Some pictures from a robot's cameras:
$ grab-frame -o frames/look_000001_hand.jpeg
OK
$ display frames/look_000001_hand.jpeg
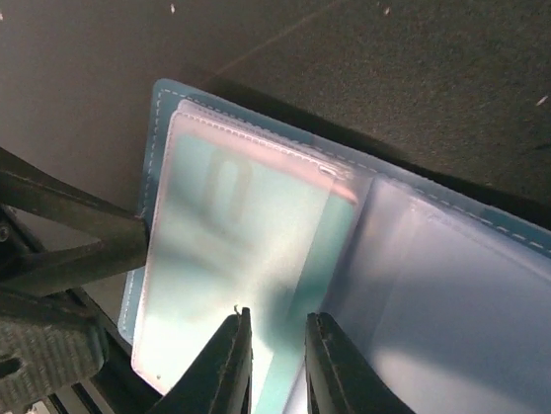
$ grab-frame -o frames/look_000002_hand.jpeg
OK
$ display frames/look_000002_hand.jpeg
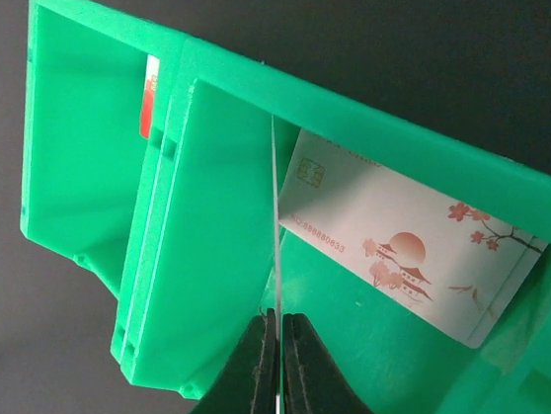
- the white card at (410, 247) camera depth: 127 millimetres.
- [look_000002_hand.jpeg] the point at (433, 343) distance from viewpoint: 152 millimetres.
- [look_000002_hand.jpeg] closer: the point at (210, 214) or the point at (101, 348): The point at (210, 214).
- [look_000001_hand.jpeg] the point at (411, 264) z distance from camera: 85 millimetres.
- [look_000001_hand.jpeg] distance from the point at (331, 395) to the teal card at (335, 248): 34 millimetres.
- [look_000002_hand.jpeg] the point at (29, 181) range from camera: 207 millimetres.
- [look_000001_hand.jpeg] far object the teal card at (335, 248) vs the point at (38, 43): The point at (38, 43).
